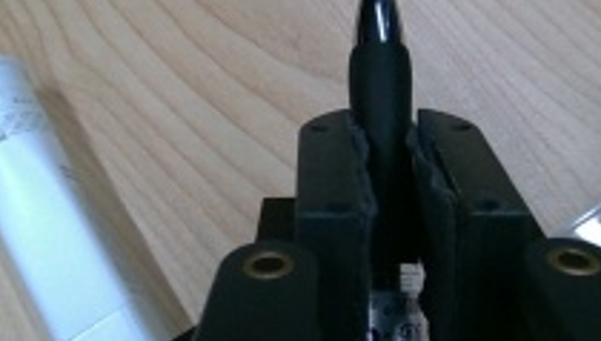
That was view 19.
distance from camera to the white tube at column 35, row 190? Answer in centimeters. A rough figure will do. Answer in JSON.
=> {"estimate_cm": 15}
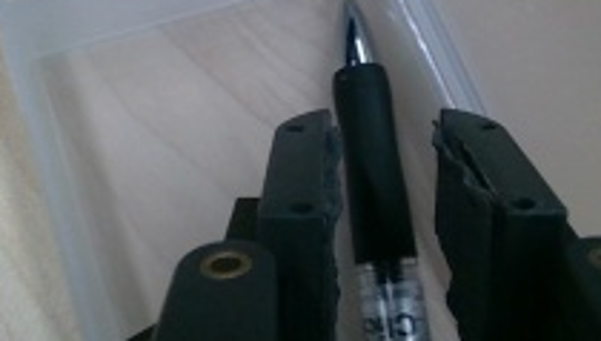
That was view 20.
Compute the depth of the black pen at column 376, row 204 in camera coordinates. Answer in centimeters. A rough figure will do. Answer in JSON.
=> {"estimate_cm": 10}
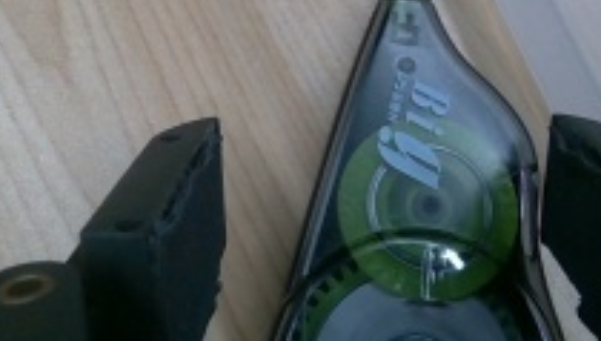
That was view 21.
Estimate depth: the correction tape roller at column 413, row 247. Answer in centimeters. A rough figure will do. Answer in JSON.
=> {"estimate_cm": 9}
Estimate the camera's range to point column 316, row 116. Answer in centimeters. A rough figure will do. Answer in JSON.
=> {"estimate_cm": 12}
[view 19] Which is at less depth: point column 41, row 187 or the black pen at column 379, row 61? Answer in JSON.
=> {"estimate": "black pen at column 379, row 61"}
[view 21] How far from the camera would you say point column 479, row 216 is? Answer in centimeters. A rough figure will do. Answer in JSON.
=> {"estimate_cm": 9}
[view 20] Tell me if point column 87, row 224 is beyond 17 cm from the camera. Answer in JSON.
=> {"estimate": false}
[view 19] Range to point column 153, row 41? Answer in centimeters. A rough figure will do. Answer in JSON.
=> {"estimate_cm": 19}
